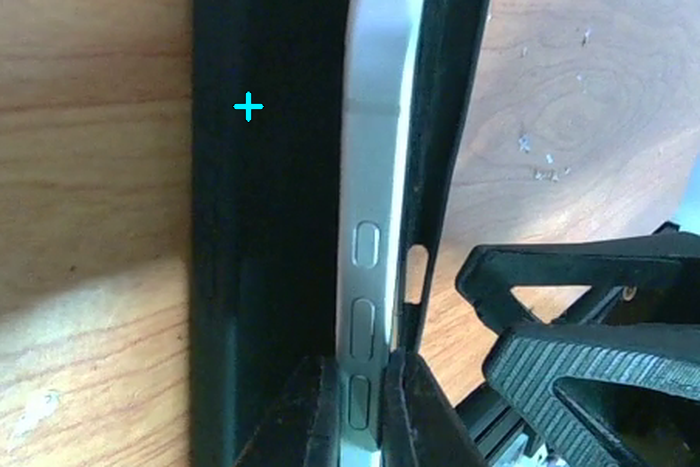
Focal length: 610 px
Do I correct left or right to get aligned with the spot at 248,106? left
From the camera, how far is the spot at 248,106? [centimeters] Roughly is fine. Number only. 10
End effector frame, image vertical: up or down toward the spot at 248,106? up
